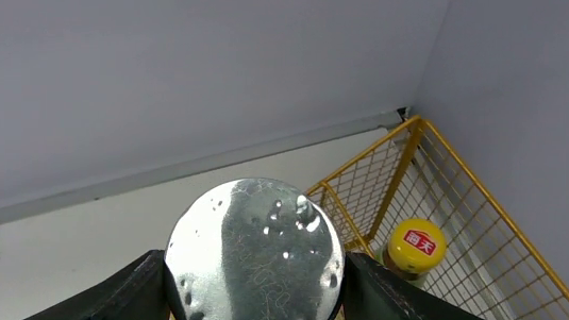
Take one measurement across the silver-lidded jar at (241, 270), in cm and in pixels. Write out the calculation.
True span ≈ 5.3 cm
Edge pixels: (169, 270), (342, 270)
Apparent span = 342 - 169 = 173 px
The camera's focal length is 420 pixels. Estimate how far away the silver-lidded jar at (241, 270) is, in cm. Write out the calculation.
Depth = focal length × true span / apparent span = 420 × 5.3 / 173 = 12.9 cm
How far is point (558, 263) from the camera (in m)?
0.414
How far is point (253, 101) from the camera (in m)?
0.528
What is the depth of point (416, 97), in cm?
59.9
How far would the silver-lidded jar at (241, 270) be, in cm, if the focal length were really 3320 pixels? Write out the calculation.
Depth = focal length × true span / apparent span = 3320 × 5.3 / 173 = 101.7 cm
